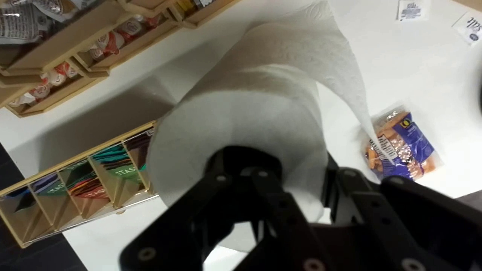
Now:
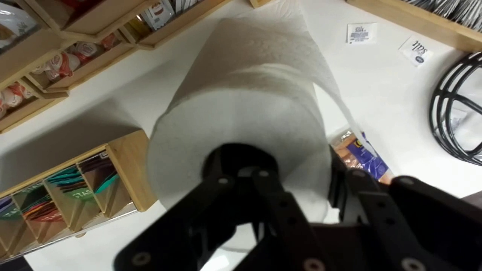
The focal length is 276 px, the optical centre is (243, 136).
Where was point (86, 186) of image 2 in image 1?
[130, 164]
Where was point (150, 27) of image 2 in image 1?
[196, 4]
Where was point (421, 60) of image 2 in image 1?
[476, 38]
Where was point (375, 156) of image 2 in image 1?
[421, 137]
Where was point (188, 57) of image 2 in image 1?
[231, 36]
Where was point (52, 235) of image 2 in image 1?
[94, 211]
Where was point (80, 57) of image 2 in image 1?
[124, 35]
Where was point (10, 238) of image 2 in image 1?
[54, 214]
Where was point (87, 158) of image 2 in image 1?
[134, 135]
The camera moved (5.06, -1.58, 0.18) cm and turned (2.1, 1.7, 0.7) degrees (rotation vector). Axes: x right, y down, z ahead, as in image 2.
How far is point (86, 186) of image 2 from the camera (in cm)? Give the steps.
Same point in image 1: (130, 164)
Lens distortion: small
Without the rotation = (130, 164) rotated by (-2.1, -1.7, -0.7) degrees = (120, 176)
Disparity in x = 120 - 86 = 34 px
Pixels from centre = 120 - 243 = -123 px
Depth = (focal length · move right - pixels from centre · move ahead) / disparity = (276 · 5.06 - (-123) · 0.18) / 34 = (1396.56 - (-22.14)) / 34 = 1418.7 / 34 = 41.7 cm
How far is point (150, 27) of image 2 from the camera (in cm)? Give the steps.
Same point in image 1: (196, 4)
Lens distortion: small
Without the rotation = (196, 4) rotated by (-2.1, -1.7, -0.7) degrees = (187, 16)
Disparity in x = 187 - 150 = 37 px
Pixels from centre = 187 - 243 = -56 px
Depth = (focal length · move right - pixels from centre · move ahead) / disparity = (276 · 5.06 - (-56) · 0.18) / 37 = (1396.56 - (-10.08)) / 37 = 1406.64 / 37 = 38.0 cm
